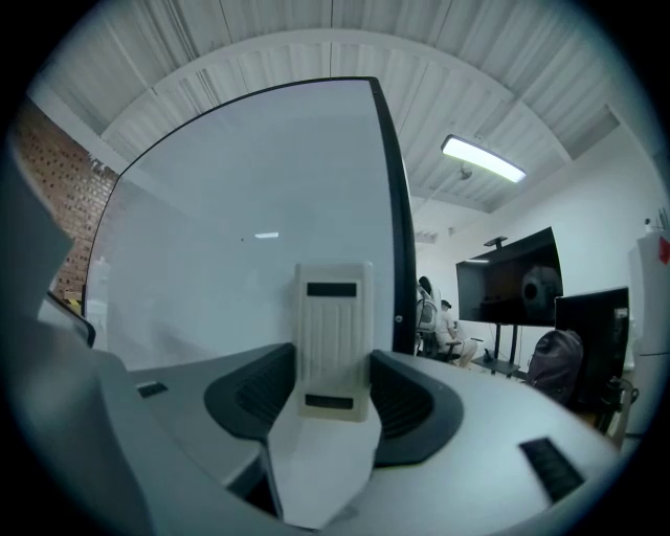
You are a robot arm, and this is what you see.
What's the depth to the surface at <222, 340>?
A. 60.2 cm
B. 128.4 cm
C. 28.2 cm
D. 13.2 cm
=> D
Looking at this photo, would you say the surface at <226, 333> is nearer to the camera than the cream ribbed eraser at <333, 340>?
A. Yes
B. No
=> B
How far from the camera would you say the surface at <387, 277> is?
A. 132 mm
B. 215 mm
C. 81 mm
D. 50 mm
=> A
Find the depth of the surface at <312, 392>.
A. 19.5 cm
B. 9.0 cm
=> B
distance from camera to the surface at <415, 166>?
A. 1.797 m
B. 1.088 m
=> A
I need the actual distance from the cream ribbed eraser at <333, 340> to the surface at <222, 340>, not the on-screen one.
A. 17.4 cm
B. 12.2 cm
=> B
